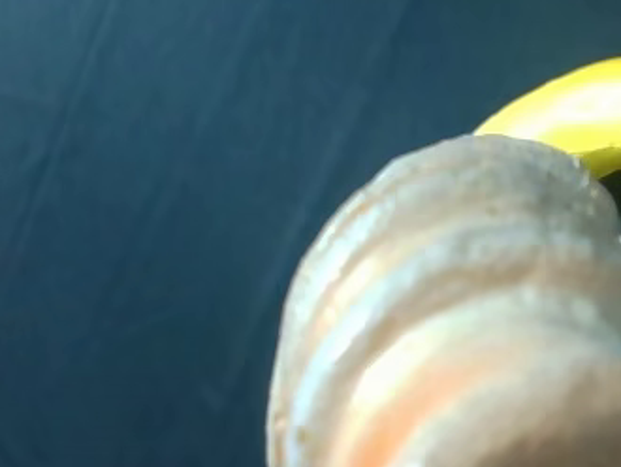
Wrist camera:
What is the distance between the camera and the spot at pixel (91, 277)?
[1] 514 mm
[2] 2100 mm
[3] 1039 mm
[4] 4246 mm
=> 1
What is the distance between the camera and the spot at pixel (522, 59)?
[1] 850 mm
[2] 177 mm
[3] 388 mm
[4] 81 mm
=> 3
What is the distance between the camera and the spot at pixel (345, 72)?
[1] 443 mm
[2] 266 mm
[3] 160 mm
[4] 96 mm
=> 1
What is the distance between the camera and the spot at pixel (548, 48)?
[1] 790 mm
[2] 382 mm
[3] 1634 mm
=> 2
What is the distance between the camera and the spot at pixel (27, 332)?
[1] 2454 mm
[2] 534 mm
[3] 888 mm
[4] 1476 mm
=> 2
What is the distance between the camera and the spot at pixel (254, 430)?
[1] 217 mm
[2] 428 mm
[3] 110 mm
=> 2
